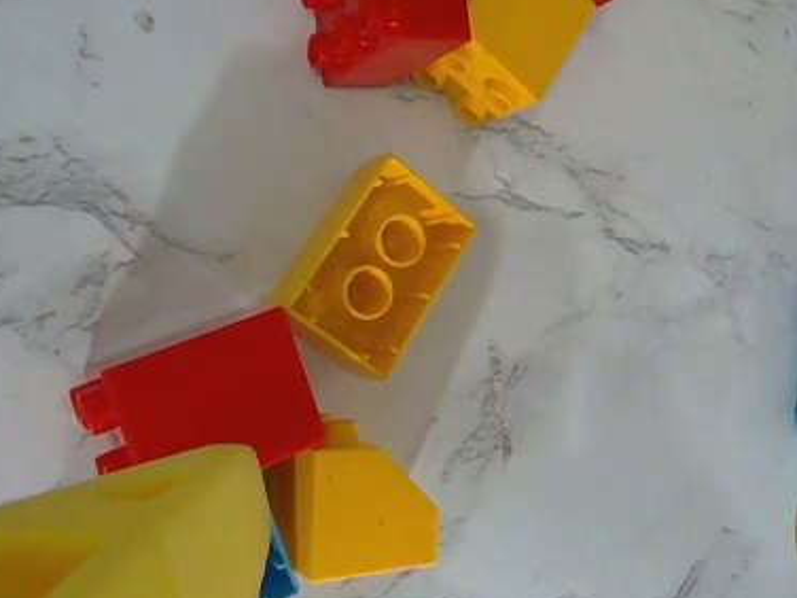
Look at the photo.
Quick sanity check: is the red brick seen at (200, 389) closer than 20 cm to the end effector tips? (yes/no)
yes

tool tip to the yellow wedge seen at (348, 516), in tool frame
left 4.2 cm, down 7.4 cm, forward 6.1 cm

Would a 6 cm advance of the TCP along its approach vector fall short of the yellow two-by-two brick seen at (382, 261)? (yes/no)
yes

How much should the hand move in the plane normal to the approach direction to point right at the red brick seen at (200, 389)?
left 6.9 cm, down 3.9 cm

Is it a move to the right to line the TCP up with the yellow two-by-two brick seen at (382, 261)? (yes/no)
no

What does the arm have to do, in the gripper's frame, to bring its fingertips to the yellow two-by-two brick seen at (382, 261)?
left 3.9 cm, down 3.6 cm, forward 10.9 cm

